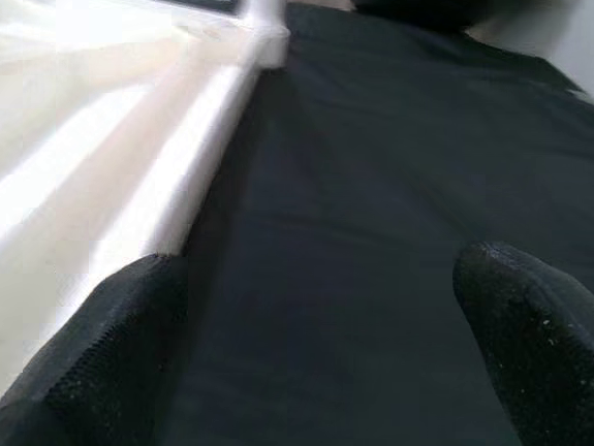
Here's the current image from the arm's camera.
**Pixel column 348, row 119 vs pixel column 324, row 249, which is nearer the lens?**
Pixel column 324, row 249, it seems.

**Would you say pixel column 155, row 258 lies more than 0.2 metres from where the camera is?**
no

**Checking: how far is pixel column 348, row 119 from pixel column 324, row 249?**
Around 0.180 metres.

